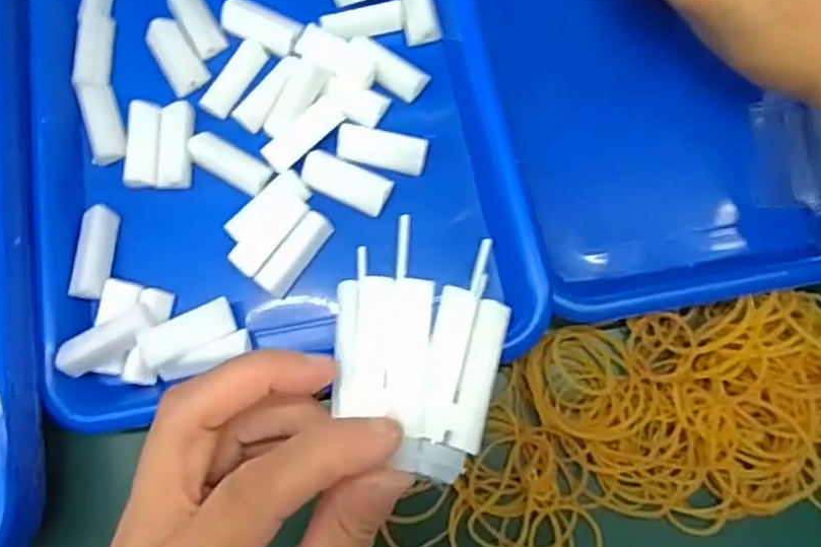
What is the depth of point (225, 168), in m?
0.38
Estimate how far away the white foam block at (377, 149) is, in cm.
36.8
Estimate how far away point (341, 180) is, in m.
0.36
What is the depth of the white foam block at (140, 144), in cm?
38.6
